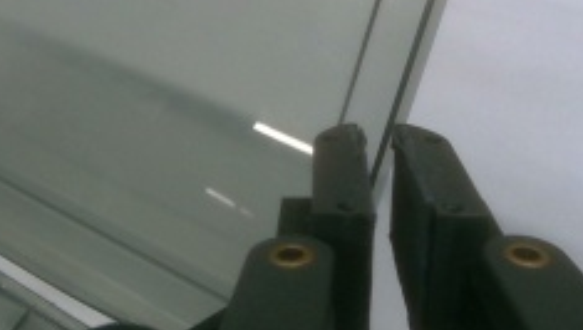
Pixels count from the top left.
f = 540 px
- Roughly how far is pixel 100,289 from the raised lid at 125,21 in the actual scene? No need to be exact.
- 0.12m
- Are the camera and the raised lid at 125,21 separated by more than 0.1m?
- Yes
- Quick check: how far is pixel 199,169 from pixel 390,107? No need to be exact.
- 0.08m
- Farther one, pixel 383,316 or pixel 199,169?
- Pixel 199,169
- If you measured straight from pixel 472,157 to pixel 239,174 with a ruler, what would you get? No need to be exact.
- 0.08m
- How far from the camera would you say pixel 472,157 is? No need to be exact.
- 0.19m
